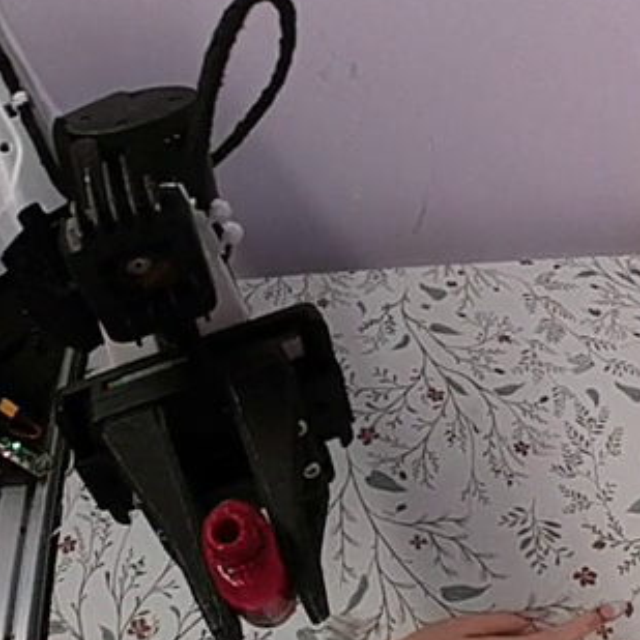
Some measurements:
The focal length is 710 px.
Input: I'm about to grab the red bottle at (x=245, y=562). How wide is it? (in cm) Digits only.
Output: 1.8
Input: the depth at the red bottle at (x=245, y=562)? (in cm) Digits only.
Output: 17.6
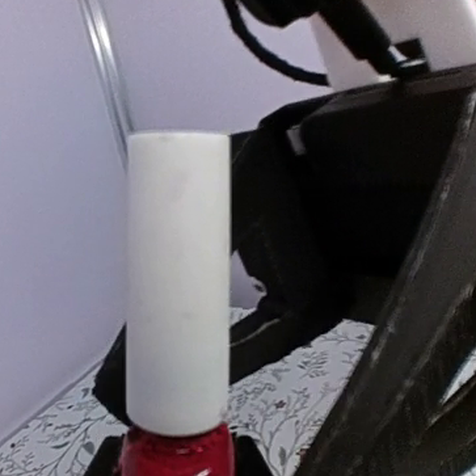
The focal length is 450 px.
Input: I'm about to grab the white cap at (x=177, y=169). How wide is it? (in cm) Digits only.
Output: 1.4
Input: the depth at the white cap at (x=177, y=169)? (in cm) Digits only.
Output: 5.6
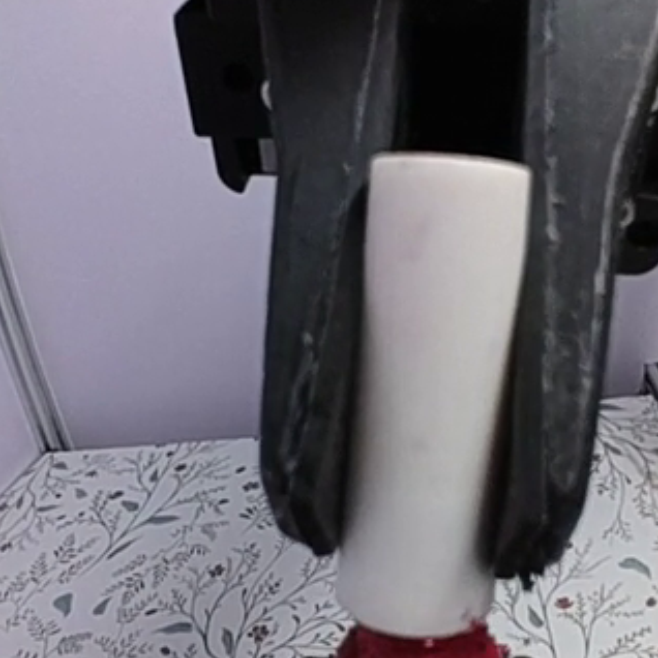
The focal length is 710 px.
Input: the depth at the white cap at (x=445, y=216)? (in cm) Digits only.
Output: 5.8
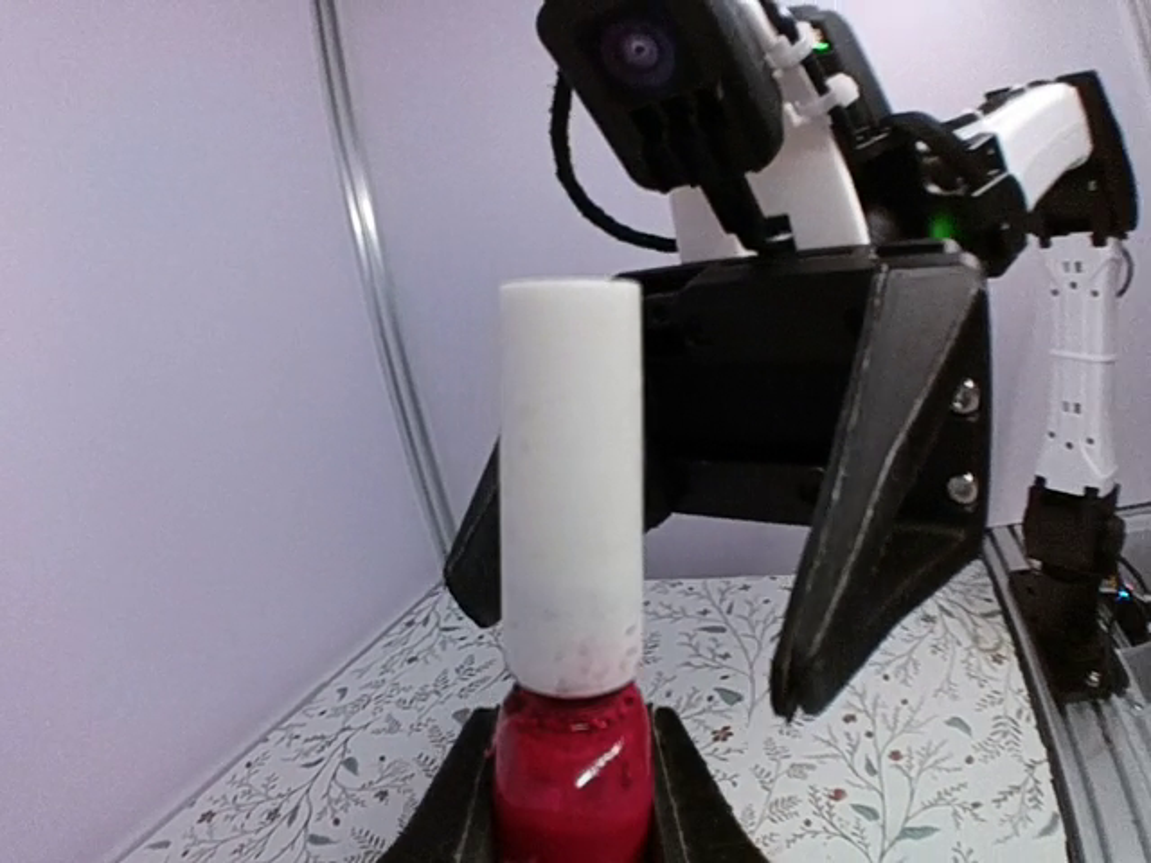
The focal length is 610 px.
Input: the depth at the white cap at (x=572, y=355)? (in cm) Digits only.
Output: 5.7
